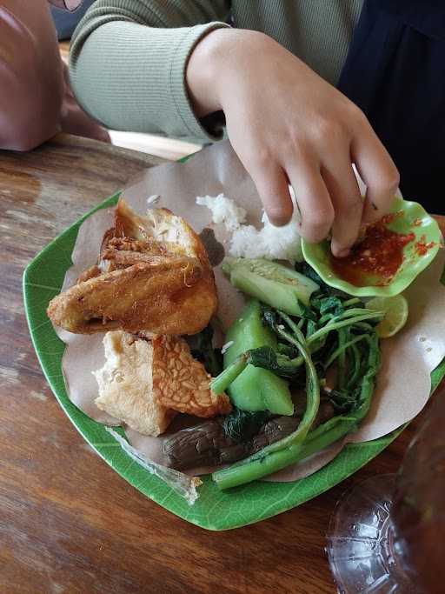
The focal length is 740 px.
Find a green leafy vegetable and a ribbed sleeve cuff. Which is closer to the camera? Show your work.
Green leafy vegetable: at (309, 363), depth ≈ 40.8 cm
Ribbed sleeve cuff: at (180, 80), depth ≈ 46.4 cm
Depths: 40.8 < 46.4
Answer: green leafy vegetable
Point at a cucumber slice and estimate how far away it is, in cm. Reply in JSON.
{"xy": [252, 377], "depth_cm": 40.4}
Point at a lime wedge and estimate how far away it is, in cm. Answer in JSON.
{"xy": [391, 314], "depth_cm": 43.3}
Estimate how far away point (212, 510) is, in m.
0.38
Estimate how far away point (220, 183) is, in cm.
52.0
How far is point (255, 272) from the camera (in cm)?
46.1
